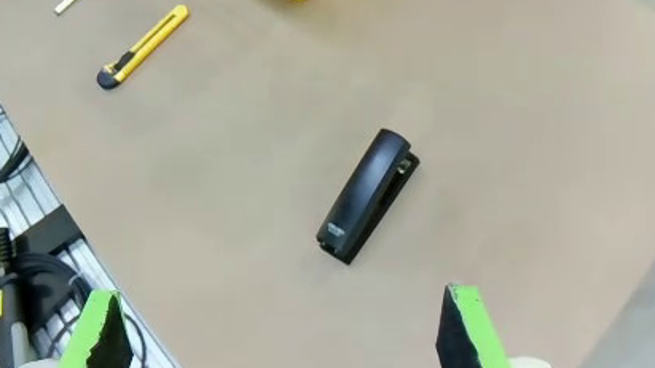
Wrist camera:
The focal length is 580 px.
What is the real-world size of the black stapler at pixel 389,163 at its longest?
Roughly 11.5 cm.
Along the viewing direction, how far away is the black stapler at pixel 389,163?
48.2 cm from the camera.
